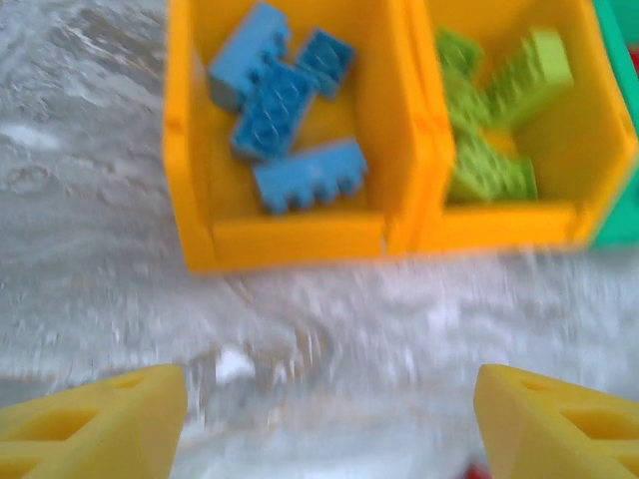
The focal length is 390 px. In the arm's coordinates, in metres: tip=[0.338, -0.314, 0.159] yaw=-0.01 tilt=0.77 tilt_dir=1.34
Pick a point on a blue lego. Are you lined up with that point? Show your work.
Blue lego: pixel (326, 57)
Where the gripper would land, going straight down: (280, 372)
Gap right in the picture ≈ 0.021 m
Gap up in the picture ≈ 0.193 m
Picture right, in the arm's axes = (cos(yaw), sin(yaw)) = (cos(-0.01), sin(-0.01)) = (1.000, -0.010)
Picture up, in the arm's axes = (-sin(yaw), cos(yaw)) = (0.010, 1.000)
Move = gap right × picture right + gap up × picture up = 0.021 × (1.000, -0.010) + 0.193 × (0.010, 1.000) = (0.023, 0.193) m
Goal = tip + move = (0.338, -0.314) + (0.023, 0.193) = (0.361, -0.121) m
Distance to move = √(0.023² + 0.193²) = 0.194 m
Lined up (within 0.02 m)? 0.194 ≥ 0.02, so no
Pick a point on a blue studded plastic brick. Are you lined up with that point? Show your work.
Blue studded plastic brick: pixel (258, 42)
Where the gripper would land, going straight down: (280, 372)
Gap right in the picture ≈ -0.023 m
Gap up in the picture ≈ 0.188 m
Picture right, in the arm's axes = (cos(yaw), sin(yaw)) = (cos(-0.01), sin(-0.01)) = (1.000, -0.010)
Picture up, in the arm's axes = (-sin(yaw), cos(yaw)) = (0.010, 1.000)
Move = gap right × picture right + gap up × picture up = -0.023 × (1.000, -0.010) + 0.188 × (0.010, 1.000) = (-0.021, 0.188) m
Goal = tip + move = (0.338, -0.314) + (-0.021, 0.188) = (0.317, -0.126) m
Distance to move = √((-0.021)² + 0.188²) = 0.189 m
Lined up (within 0.02 m)? 0.189 ≥ 0.02, so no
